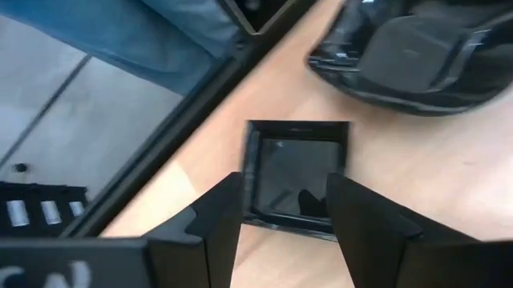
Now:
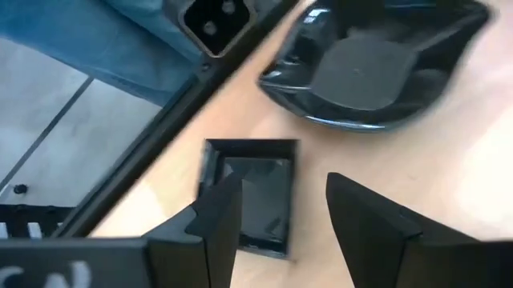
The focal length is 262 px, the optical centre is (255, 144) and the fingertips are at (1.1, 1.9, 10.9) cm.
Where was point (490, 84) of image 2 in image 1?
out of view
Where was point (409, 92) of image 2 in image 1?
[472, 74]
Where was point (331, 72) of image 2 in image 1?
[383, 52]
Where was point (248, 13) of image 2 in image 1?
out of view
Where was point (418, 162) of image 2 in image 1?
[475, 148]
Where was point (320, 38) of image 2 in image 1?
[373, 16]
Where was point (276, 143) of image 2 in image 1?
[324, 125]
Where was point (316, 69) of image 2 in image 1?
[365, 50]
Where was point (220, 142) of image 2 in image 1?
[261, 123]
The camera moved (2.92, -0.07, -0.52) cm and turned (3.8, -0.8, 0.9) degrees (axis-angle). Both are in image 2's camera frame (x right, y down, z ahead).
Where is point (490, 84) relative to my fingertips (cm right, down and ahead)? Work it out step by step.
Match in image 1: out of view, so can't triangulate
Estimated depth ≈ 13.0 cm
Right of the camera = (x − centre x) × depth ÷ focal length = (490 − 255) × 13.0 ÷ 262 = 11.7 cm
Down from the camera = (y − centre y) × depth ÷ focal length = (84 − 144) × 13.0 ÷ 262 = -3.0 cm
Offset = (right, down, depth) − fingertips = (11.7, -3.0, 13.0) − (1.1, 1.9, 10.9) = (10.6, -4.9, 2.1) cm
Between the fingers? no
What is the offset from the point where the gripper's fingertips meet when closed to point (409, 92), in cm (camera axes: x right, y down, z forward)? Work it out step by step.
Match in image 1: (472, 74)
Lens distortion: small
With the camera's turn undone = (472, 74) rotated by (-3.8, 0.8, -0.9) degrees = (474, 88)
Shift in x = 474 − 409 = 65 px
Pixels from centre = 474 − 255 = 219 px
Depth = (focal length × move right − pixels from centre × move ahead) ÷ shift = (262 × 2.92 − 219 × (-0.52)) ÷ 65 = (765.04 − (-113.88)) ÷ 65 = 878.92 ÷ 65 = 13.5 cm
Right of the camera = (x − centre x) × depth ÷ focal length = (409 − 255) × 13.5 ÷ 262 = 7.9 cm
Down from the camera = (y − centre y) × depth ÷ focal length = (92 − 144) × 13.5 ÷ 262 = -2.7 cm
Offset = (right, down, depth) − fingertips = (7.9, -2.7, 13.5) − (1.1, 1.9, 10.9) = (6.8, -4.6, 2.6) cm
Between the fingers? no
